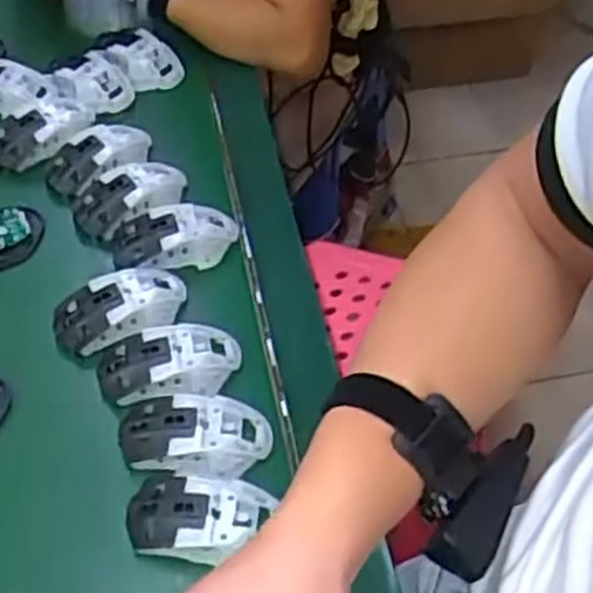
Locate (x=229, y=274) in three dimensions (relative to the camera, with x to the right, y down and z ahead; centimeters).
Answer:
(-6.4, -2.1, 82.0)

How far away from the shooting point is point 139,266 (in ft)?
2.479

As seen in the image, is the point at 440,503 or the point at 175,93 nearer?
the point at 440,503

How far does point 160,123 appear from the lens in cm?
88.7

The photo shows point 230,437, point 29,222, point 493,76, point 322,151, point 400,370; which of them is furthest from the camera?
point 493,76

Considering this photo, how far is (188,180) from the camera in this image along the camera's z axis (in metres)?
0.851

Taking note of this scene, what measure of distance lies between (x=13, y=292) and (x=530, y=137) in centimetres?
50.9

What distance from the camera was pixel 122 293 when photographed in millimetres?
726

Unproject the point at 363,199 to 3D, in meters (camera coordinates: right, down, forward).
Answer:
(0.122, -0.178, 1.558)

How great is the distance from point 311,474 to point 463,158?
1544 mm

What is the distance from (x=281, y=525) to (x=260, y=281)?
369mm

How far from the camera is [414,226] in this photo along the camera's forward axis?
70.09 inches

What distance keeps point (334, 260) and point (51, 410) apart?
52.3cm

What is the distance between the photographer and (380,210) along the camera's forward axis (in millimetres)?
1721

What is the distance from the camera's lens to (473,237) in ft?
1.434

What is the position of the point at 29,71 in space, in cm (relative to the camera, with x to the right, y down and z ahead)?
(-28.5, -23.9, 89.4)

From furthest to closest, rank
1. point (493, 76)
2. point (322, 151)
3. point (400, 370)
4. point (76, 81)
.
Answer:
1. point (493, 76)
2. point (322, 151)
3. point (76, 81)
4. point (400, 370)

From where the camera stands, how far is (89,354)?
0.721 m

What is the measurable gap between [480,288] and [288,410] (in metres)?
0.307

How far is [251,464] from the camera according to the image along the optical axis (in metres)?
0.670

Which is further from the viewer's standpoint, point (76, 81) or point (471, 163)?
point (471, 163)

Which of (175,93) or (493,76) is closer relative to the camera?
(175,93)

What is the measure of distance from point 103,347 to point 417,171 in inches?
48.15
